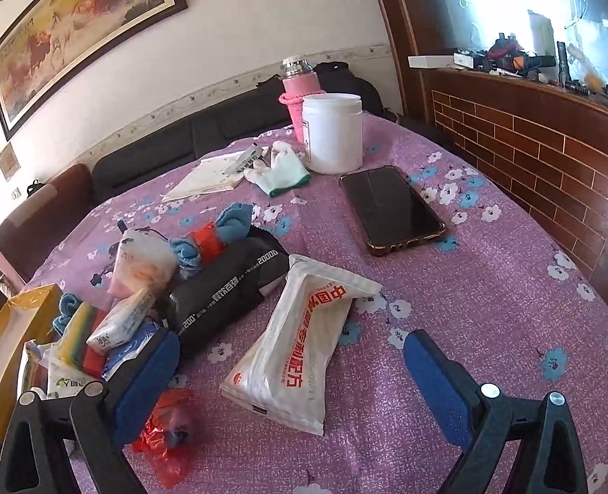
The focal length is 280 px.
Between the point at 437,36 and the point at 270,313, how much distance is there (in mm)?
1494

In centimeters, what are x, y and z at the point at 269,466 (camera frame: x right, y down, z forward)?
(-1.8, 12.2, 11.7)

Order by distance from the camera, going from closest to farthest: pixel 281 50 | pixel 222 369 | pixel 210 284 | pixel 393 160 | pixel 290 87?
pixel 222 369 → pixel 210 284 → pixel 393 160 → pixel 290 87 → pixel 281 50

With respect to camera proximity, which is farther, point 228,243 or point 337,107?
point 337,107

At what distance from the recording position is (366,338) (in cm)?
17.3

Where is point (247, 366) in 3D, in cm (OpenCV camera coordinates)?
(-3.3, 7.2, 15.3)

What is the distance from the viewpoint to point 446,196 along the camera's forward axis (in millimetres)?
262

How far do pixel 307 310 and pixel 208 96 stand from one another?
174.4 centimetres

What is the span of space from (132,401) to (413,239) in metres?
0.231

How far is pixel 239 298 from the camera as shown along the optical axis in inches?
8.13

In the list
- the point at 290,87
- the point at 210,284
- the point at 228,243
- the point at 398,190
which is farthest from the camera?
the point at 290,87

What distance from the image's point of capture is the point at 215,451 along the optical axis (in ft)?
0.421

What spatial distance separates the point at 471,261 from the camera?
0.201 m

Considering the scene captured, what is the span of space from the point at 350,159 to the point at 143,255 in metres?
0.287

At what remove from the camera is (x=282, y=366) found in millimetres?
146

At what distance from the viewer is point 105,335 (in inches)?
6.46

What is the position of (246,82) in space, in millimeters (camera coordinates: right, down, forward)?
(-343, -1018, 1467)

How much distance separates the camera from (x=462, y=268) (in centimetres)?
19.8

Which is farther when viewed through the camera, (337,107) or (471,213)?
(337,107)

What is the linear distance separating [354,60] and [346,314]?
1.791 meters

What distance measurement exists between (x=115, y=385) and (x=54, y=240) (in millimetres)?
1743

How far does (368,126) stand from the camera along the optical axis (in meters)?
0.425

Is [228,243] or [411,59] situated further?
[411,59]
